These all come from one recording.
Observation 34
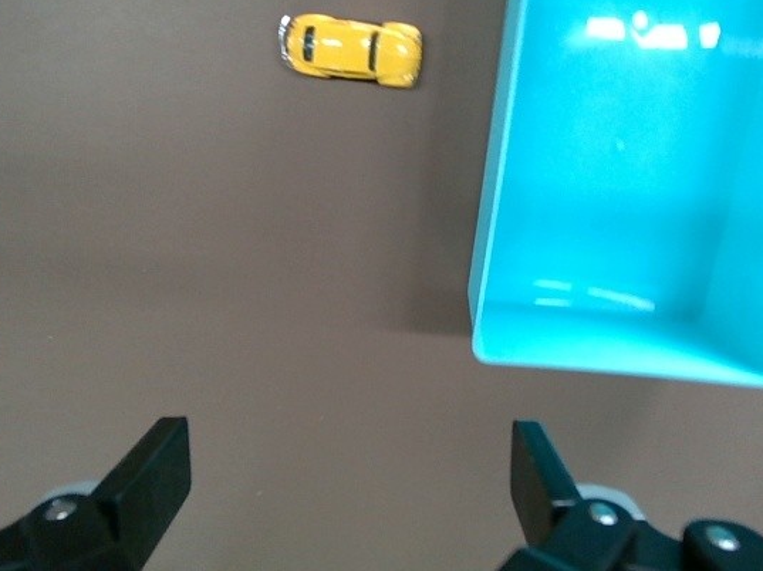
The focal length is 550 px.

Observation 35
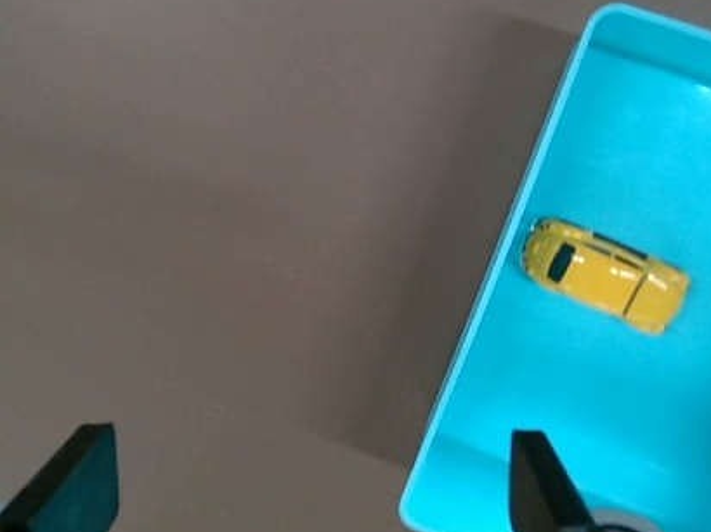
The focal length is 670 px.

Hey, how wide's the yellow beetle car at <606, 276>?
45 millimetres
